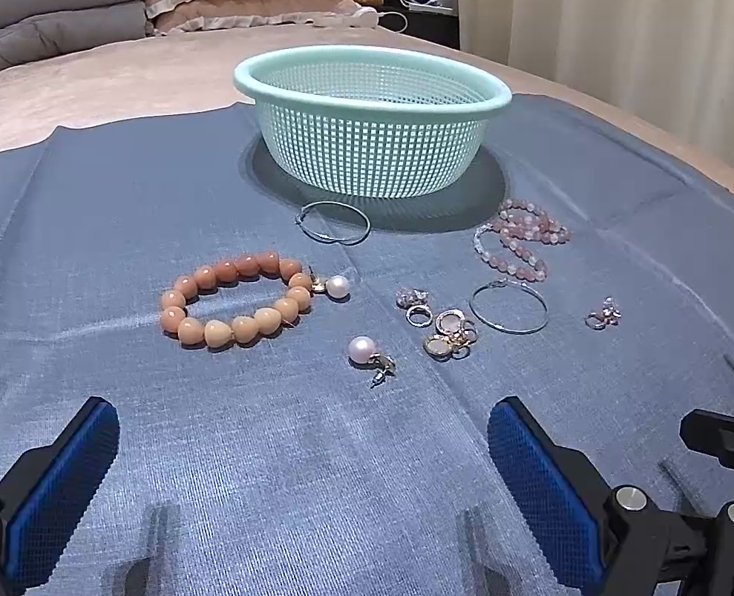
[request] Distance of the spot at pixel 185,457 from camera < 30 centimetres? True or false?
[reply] True
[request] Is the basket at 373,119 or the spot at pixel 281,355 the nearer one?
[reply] Looks like the spot at pixel 281,355.
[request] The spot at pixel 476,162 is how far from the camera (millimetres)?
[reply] Close to 375 millimetres.
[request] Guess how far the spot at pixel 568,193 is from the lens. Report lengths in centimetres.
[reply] It's about 35 centimetres away.
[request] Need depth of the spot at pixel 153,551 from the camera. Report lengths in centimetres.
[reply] The camera is 12 centimetres from the spot at pixel 153,551.
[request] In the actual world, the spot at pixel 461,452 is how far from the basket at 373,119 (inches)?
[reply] Straight line: 7 inches.
